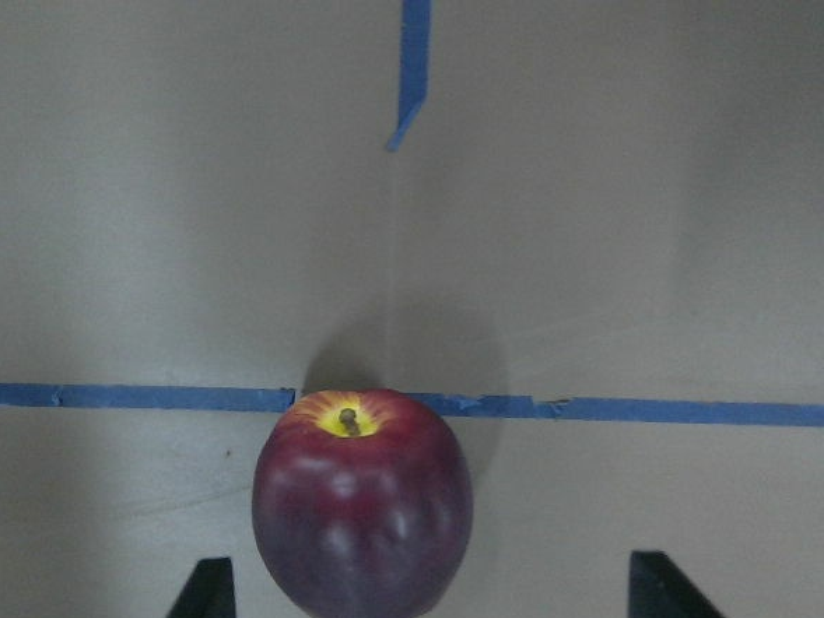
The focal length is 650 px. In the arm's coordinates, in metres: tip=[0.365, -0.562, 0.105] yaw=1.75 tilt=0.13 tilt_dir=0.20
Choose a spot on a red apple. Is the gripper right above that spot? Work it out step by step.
Red apple: at (363, 495)
Where the gripper would land: (416, 484)
Error right in the image ≈ -0.017 m
Error up in the image ≈ -0.002 m
Image right, in the arm's axes = (cos(yaw), sin(yaw)) = (cos(1.75), sin(1.75)) = (-0.178, 0.984)
Image up, in the arm's axes = (-sin(yaw), cos(yaw)) = (-0.984, -0.178)
Move = error right × image right + error up × image up = -0.017 × (-0.178, 0.984) + (-0.002) × (-0.984, -0.178) = (0.005, -0.016) m
Target = tip + move = (0.365, -0.562) + (0.005, -0.016) = (0.370, -0.578) m
Distance to move = √(0.005² + (-0.016)²) = 0.017 m
Lined up (within 0.02 m)? 0.017 < 0.02, so yes
